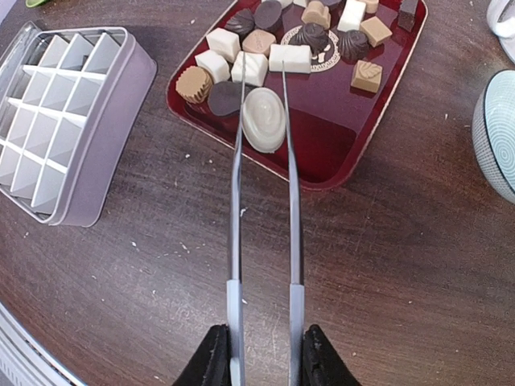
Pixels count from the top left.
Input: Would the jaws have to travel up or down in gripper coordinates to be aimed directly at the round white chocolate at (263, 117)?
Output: up
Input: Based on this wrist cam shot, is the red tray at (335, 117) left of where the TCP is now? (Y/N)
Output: N
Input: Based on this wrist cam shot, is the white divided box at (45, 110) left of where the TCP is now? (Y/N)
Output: Y
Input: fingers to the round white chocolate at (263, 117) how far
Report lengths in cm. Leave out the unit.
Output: 10.7
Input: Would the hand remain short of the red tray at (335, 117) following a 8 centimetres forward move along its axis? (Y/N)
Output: Y
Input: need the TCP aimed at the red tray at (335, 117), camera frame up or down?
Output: up
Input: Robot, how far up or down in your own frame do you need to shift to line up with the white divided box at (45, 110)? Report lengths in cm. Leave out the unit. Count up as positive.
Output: 7.8
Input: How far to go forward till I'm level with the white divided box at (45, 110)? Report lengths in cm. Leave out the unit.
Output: 14.8
